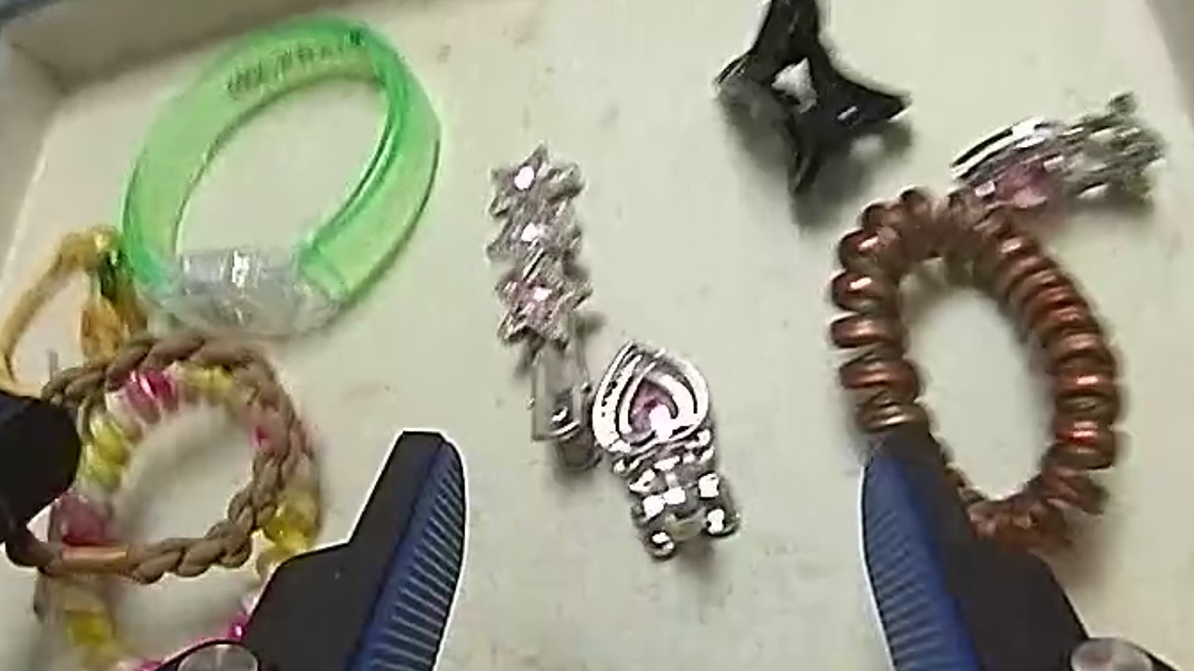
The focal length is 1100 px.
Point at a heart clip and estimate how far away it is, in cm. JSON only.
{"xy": [660, 442], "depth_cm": 16.9}
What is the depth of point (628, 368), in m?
0.179
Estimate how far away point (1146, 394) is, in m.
0.152
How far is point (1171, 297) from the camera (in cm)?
15.8
